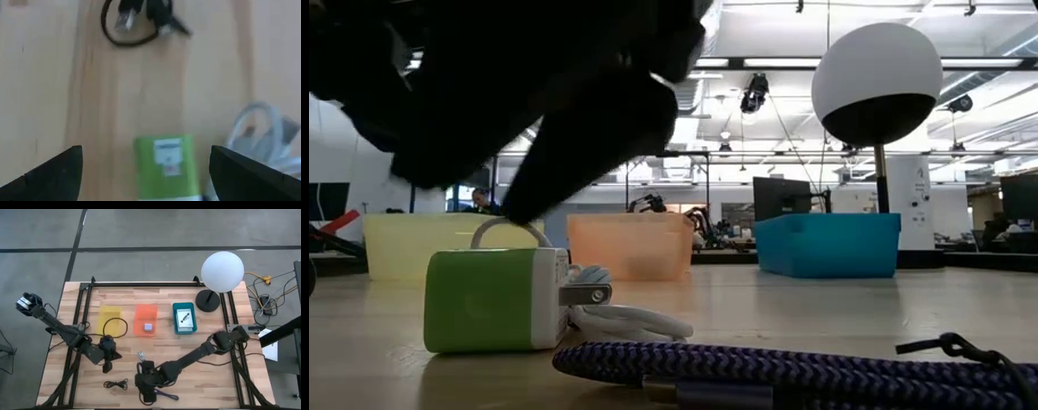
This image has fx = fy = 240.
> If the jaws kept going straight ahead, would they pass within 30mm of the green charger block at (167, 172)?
Yes
